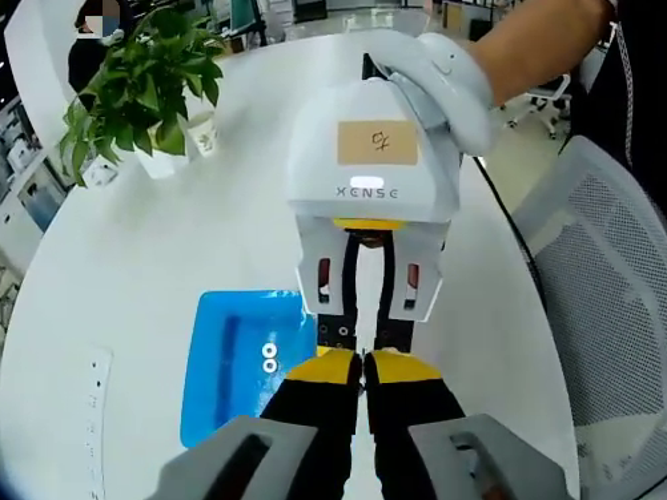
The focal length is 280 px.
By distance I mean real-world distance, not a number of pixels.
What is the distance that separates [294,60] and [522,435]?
125.4cm

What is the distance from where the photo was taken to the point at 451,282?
30.0 centimetres

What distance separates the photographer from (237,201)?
1.434 ft

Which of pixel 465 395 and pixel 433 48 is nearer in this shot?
pixel 433 48

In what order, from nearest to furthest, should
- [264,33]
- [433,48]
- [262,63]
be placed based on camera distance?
[433,48] < [262,63] < [264,33]

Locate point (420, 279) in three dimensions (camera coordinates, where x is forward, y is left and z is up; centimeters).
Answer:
(15.1, -4.8, -1.7)

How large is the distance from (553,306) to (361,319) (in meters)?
0.255

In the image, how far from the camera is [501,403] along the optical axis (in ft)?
0.689

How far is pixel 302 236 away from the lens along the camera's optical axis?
0.160 meters

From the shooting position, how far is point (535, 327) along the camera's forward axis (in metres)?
0.245

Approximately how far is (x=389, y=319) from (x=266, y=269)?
8.86 inches

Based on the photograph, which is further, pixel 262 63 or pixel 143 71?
pixel 262 63

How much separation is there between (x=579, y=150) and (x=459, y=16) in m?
5.202

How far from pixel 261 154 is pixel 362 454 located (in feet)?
1.660

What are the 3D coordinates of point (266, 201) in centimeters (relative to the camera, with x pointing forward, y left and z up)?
(42.5, 10.4, 7.4)

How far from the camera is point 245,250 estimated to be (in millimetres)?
373

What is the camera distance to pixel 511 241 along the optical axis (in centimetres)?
31.7

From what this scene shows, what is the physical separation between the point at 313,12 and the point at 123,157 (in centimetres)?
591.8

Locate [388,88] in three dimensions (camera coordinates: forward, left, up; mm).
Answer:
(85, -18, 56)

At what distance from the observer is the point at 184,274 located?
36.3 centimetres

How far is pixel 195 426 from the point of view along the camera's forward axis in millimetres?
207

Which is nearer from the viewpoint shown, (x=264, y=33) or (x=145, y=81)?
(x=145, y=81)

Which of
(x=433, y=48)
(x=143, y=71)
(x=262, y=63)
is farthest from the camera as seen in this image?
(x=262, y=63)
